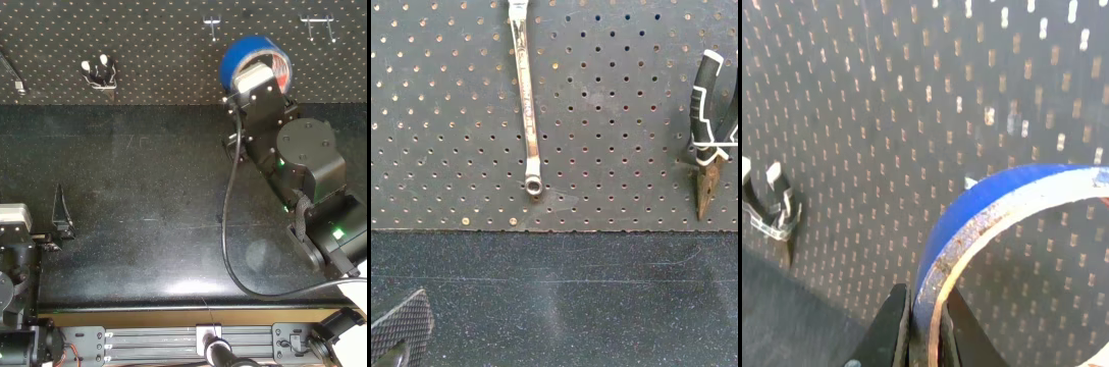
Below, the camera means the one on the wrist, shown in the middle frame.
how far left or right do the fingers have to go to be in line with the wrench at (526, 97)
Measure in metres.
0.067 m to the left.
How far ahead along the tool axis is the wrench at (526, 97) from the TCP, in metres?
0.236 m.
